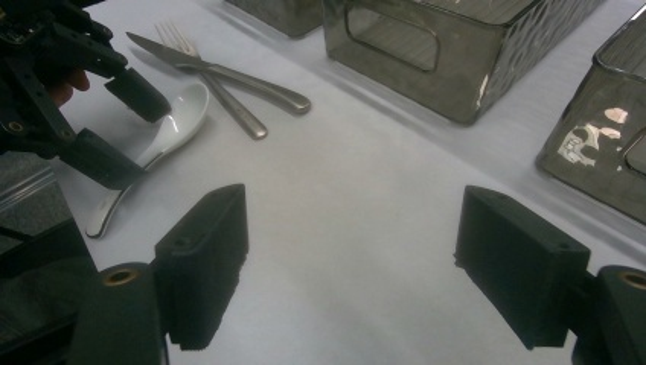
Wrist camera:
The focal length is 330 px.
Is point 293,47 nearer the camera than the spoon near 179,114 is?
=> nope
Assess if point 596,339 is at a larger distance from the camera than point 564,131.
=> nope
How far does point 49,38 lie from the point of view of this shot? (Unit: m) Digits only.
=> 0.192
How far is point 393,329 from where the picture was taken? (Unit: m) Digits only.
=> 0.162
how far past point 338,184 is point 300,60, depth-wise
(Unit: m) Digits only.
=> 0.091
